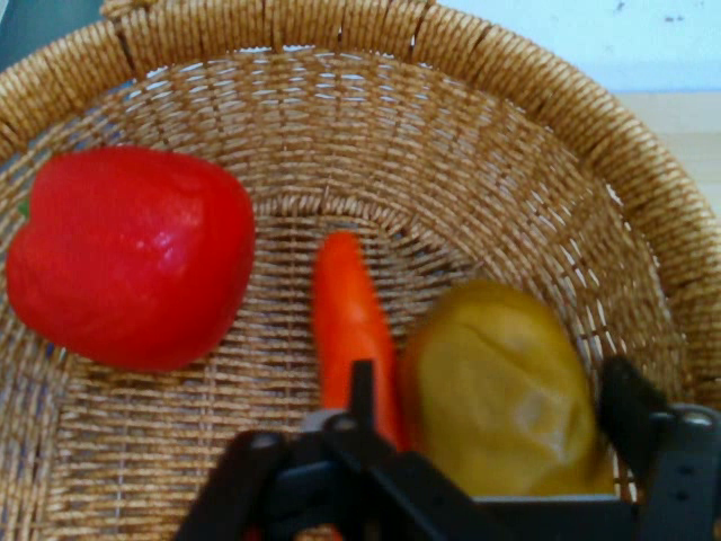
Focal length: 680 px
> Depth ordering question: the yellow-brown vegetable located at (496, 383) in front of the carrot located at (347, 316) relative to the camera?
Yes.
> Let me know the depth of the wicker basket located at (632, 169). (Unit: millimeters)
207
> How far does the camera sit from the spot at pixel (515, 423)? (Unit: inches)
6.8
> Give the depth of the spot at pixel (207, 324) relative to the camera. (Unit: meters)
0.220
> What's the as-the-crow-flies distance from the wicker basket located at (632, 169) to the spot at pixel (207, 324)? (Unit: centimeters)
14.0
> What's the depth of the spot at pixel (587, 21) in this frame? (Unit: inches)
12.4
